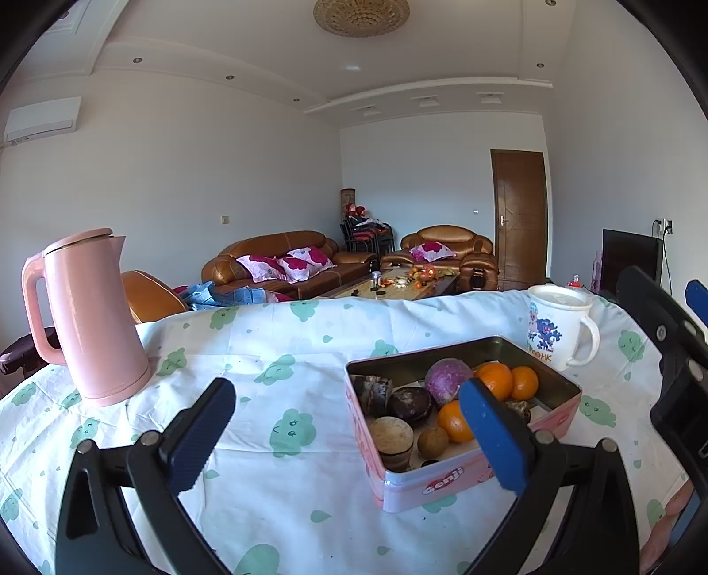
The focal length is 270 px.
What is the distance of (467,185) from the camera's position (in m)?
3.66

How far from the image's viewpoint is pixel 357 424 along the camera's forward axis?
8.16 inches

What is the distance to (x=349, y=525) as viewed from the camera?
5.37 inches

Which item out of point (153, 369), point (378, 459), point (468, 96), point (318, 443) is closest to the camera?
point (378, 459)

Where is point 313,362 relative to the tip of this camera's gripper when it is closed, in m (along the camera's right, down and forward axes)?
(-0.044, 0.047, 0.228)

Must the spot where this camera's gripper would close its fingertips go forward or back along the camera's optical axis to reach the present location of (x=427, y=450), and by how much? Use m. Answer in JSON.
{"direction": "forward", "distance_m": 0.055}

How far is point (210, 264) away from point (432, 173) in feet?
11.56

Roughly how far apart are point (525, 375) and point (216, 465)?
0.31 m

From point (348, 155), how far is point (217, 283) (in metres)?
3.48

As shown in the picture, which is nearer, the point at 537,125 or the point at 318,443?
the point at 318,443

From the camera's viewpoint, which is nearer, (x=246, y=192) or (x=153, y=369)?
(x=153, y=369)

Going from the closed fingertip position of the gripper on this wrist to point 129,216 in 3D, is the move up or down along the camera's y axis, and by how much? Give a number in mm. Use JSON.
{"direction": "up", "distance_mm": 802}

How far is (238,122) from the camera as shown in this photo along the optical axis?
8.439 feet

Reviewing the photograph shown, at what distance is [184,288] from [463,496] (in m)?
1.88

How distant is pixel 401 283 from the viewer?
79.52 inches

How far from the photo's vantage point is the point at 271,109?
2.94m

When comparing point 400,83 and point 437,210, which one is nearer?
point 400,83

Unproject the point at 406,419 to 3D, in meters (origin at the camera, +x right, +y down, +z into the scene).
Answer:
(0.054, 0.103, 0.220)

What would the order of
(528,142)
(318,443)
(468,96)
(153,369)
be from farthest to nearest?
(528,142)
(468,96)
(153,369)
(318,443)

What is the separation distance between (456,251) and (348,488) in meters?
3.70

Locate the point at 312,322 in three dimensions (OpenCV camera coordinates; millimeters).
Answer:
(-49, 29, 395)

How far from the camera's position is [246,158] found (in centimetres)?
280.5

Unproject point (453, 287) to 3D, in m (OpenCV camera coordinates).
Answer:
(0.920, -0.133, 2.196)

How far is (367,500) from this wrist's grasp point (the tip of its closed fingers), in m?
0.11

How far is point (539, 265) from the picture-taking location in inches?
136.11

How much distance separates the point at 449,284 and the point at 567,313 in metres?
1.92

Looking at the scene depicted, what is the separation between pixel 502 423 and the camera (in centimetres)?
7.0
